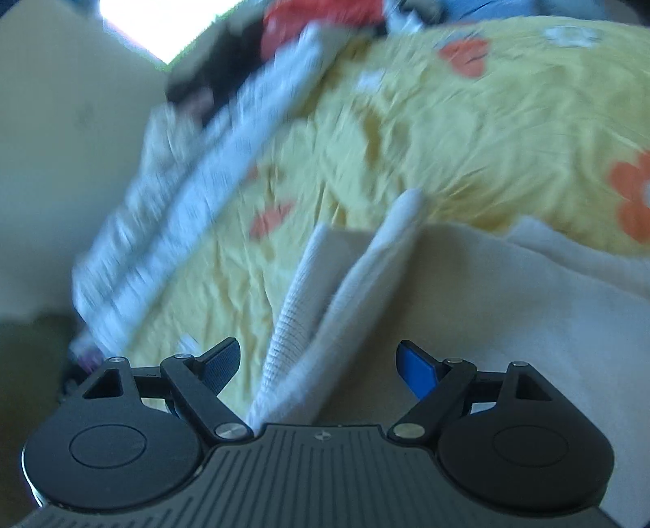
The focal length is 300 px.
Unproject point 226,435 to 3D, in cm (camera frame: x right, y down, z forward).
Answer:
(-2.0, 3.4, 5.5)

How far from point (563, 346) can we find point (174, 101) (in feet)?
3.631

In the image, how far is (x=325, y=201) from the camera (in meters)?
0.347

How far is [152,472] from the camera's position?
0.040 meters

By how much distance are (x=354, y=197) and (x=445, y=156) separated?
0.354ft

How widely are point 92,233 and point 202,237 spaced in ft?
5.599

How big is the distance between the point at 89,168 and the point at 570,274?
219.8 centimetres

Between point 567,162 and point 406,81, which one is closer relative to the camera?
point 567,162

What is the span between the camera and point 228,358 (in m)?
0.116

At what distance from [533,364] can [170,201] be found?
0.608m

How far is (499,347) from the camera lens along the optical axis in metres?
0.167

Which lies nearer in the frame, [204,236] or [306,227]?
[306,227]

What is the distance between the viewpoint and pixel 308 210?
0.358m

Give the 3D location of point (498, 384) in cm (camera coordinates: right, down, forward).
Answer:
(5.4, 3.4, 7.8)

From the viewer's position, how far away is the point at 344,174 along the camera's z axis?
344mm

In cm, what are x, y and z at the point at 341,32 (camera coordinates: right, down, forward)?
(4.1, -52.8, 51.2)

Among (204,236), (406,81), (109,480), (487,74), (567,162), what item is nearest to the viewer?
(109,480)

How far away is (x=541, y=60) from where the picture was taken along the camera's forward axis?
232 millimetres

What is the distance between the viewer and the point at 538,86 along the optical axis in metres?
0.227

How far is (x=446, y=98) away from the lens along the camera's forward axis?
30.5 cm

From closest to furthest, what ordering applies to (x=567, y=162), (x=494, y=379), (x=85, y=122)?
(x=494, y=379)
(x=567, y=162)
(x=85, y=122)

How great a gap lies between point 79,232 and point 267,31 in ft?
5.588
